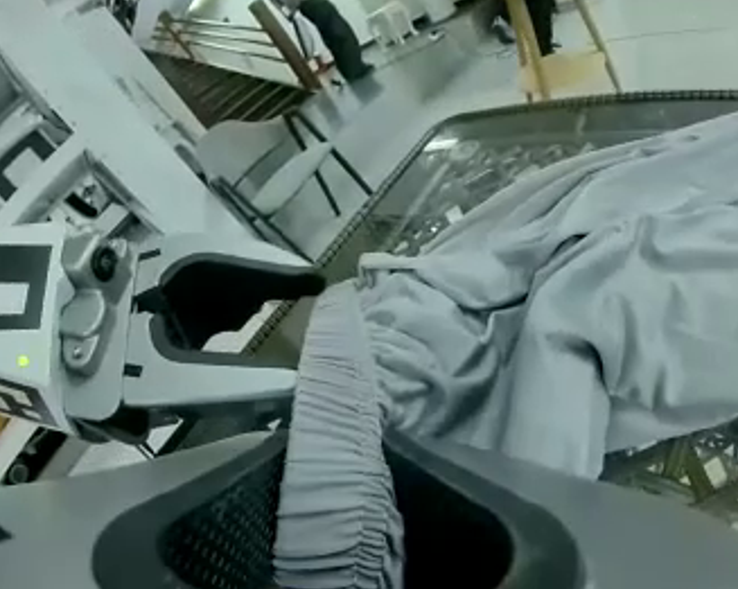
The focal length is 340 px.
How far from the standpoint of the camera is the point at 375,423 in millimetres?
97

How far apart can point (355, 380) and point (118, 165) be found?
4.743 feet

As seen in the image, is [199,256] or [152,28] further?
[152,28]

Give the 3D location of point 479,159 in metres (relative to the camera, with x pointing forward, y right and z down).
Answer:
(0.311, 0.109, -0.130)

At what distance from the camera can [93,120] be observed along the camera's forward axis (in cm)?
96.0

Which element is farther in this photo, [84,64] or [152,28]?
[152,28]

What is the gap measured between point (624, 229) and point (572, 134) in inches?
6.55

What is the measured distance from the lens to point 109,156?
1033mm

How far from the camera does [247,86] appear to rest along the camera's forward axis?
3.80 metres

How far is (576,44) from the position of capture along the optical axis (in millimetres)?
1732

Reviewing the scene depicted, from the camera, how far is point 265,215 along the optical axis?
4.092ft

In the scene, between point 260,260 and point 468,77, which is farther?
point 468,77

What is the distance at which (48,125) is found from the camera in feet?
2.51

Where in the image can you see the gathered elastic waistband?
[337,461]

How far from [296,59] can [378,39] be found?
3.259ft

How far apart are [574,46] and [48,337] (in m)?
2.71

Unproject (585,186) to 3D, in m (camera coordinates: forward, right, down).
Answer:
(0.188, 0.135, -0.065)

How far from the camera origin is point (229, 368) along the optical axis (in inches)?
6.03
